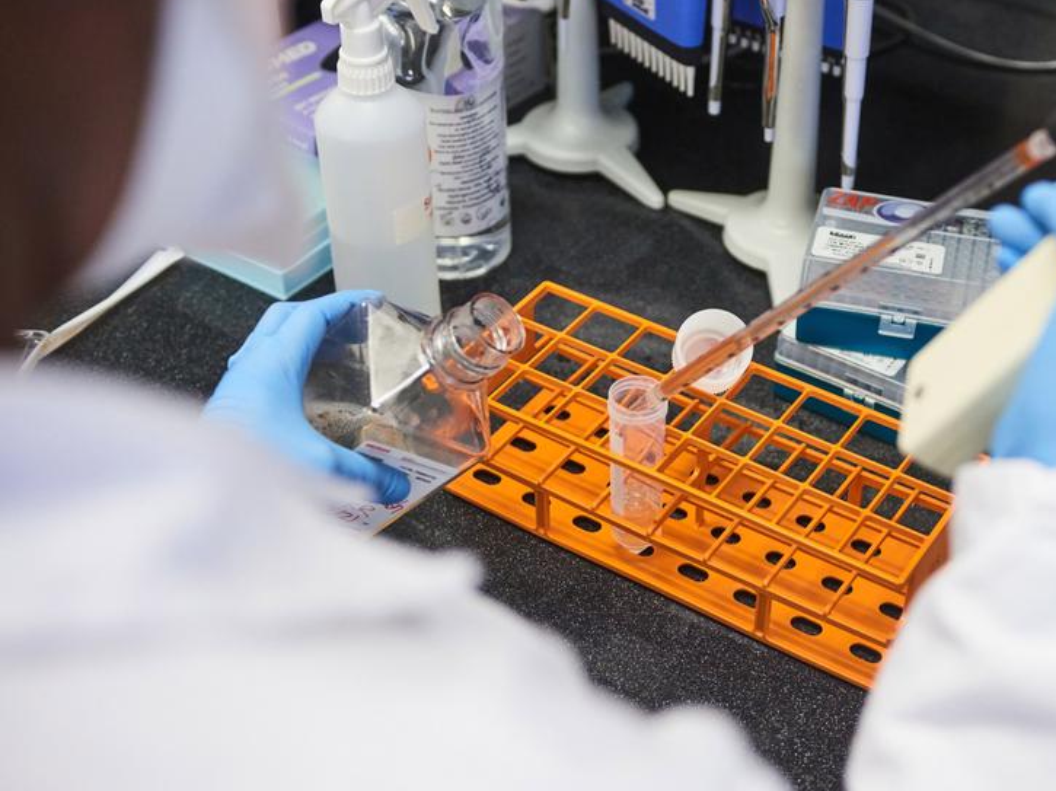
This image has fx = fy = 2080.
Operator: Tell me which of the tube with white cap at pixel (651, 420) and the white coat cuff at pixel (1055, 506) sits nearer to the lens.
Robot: The white coat cuff
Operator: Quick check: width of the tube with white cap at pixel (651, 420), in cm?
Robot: 3.5 cm
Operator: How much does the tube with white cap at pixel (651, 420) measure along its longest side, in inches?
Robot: 5.3 in
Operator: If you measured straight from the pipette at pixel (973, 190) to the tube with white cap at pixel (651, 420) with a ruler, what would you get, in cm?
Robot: 26.4 cm
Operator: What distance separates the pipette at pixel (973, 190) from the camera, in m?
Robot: 0.903 m
